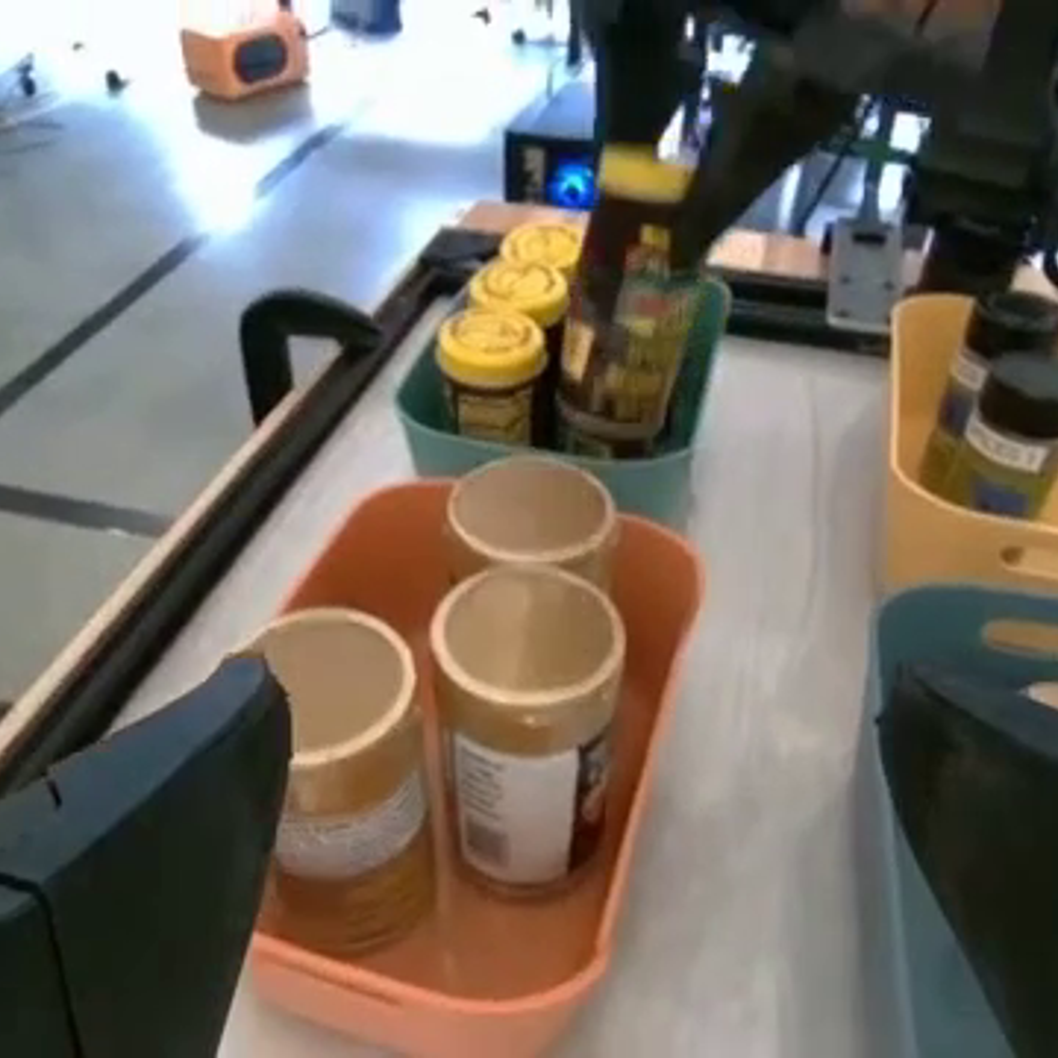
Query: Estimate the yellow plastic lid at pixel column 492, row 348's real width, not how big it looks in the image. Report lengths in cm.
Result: approx. 4.6 cm
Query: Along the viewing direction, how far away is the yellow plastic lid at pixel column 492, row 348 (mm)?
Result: approx. 423 mm
